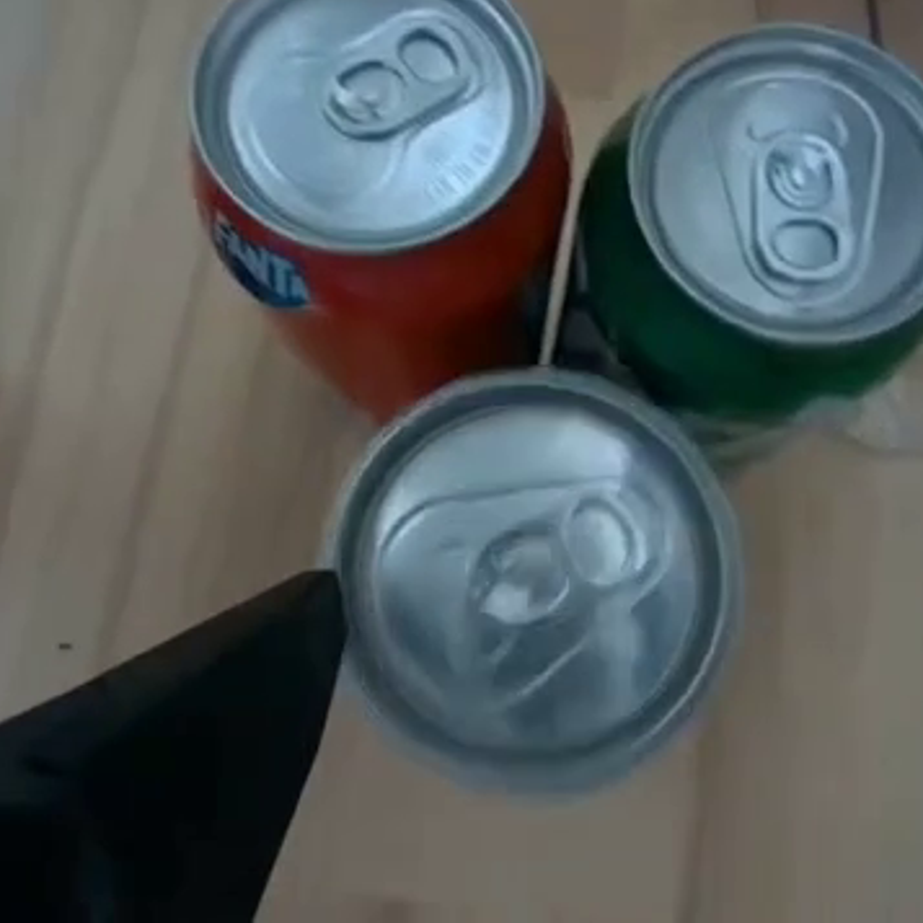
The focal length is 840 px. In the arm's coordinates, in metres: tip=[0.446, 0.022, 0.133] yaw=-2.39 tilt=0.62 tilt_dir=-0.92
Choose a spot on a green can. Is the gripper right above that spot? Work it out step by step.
Green can: pixel (795, 226)
Going straight down, the gripper lands at: (624, 616)
Error right in the image ≈ 0.026 m
Error up in the image ≈ 0.056 m
Image right, in the arm's axes = (cos(yaw), sin(yaw)) = (cos(-2.39), sin(-2.39)) = (-0.731, -0.683)
Image up, in the arm's axes = (-sin(yaw), cos(yaw)) = (0.683, -0.731)
Move = error right · image right + error up · image up = 0.026 · (-0.731, -0.683) + 0.056 · (0.683, -0.731) = (0.019, -0.059) m
Goal = tip + move = (0.446, 0.022) + (0.019, -0.059) = (0.465, -0.037) m
Length of the move = √(0.019² + (-0.059)²) = 0.062 m
Lined up (within 0.02 m)? 0.062 ≥ 0.02, so no
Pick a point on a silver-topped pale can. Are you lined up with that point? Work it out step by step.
Silver-topped pale can: pixel (536, 575)
Going straight down, the gripper lands at: (624, 616)
Error right in the image ≈ -0.011 m
Error up in the image ≈ 0.005 m
Image right, in the arm's axes = (cos(yaw), sin(yaw)) = (cos(-2.39), sin(-2.39)) = (-0.731, -0.683)
Image up, in the arm's axes = (-sin(yaw), cos(yaw)) = (0.683, -0.731)
Move = error right · image right + error up · image up = -0.011 · (-0.731, -0.683) + 0.005 · (0.683, -0.731) = (0.011, 0.004) m
Goal = tip + move = (0.446, 0.022) + (0.011, 0.004) = (0.457, 0.026) m
Length of the move = √(0.011² + 0.004²) = 0.012 m
Lined up (within 0.02 m)? 0.012 < 0.02, so yes
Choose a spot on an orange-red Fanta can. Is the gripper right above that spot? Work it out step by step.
Orange-red Fanta can: pixel (378, 184)
Going straight down, the gripper lands at: (624, 616)
Error right in the image ≈ -0.036 m
Error up in the image ≈ 0.062 m
Image right, in the arm's axes = (cos(yaw), sin(yaw)) = (cos(-2.39), sin(-2.39)) = (-0.731, -0.683)
Image up, in the arm's axes = (-sin(yaw), cos(yaw)) = (0.683, -0.731)
Move = error right · image right + error up · image up = -0.036 · (-0.731, -0.683) + 0.062 · (0.683, -0.731) = (0.069, -0.021) m
Goal = tip + move = (0.446, 0.022) + (0.069, -0.021) = (0.515, 0.001) m
Length of the move = √(0.069² + (-0.021)²) = 0.072 m
Lined up (within 0.02 m)? 0.072 ≥ 0.02, so no
